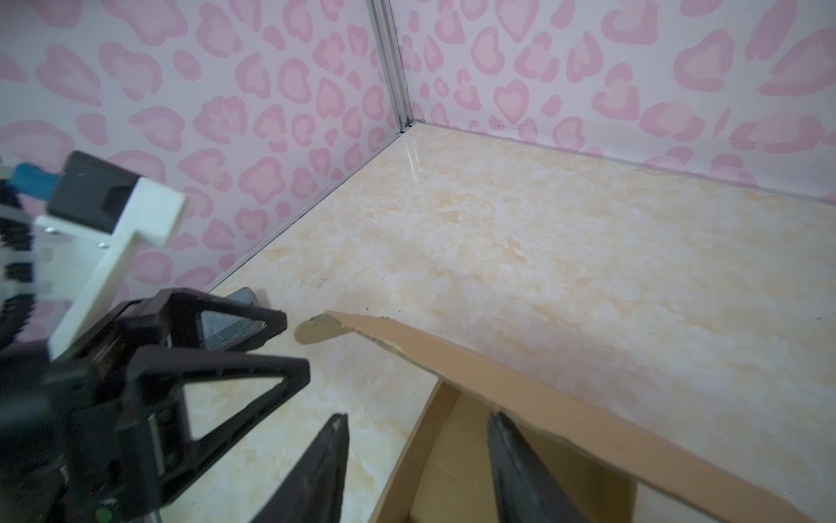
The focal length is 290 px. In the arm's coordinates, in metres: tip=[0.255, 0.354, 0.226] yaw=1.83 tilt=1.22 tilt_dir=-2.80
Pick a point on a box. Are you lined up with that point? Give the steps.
Box: at (436, 473)
Going straight down, the gripper lands at: (470, 504)
Gap right in the picture ≈ -0.028 m
Gap up in the picture ≈ 0.023 m
Picture right, in the arm's axes = (cos(yaw), sin(yaw)) = (cos(1.83), sin(1.83)) = (-0.256, 0.967)
Picture up, in the arm's axes = (-sin(yaw), cos(yaw)) = (-0.967, -0.256)
Move = gap right × picture right + gap up × picture up = -0.028 × (-0.256, 0.967) + 0.023 × (-0.967, -0.256) = (-0.015, -0.033) m
New position = tip + move = (0.255, 0.354) + (-0.015, -0.033) = (0.240, 0.321) m
Length of the move = √((-0.015)² + (-0.033)²) = 0.036 m
Lined up (within 0.02 m)? 0.036 ≥ 0.02, so no
